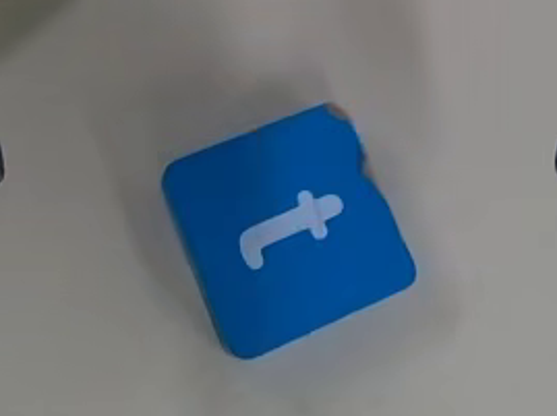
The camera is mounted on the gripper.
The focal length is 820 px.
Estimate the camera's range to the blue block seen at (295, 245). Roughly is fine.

13 centimetres

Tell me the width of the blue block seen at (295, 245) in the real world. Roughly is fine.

3 centimetres

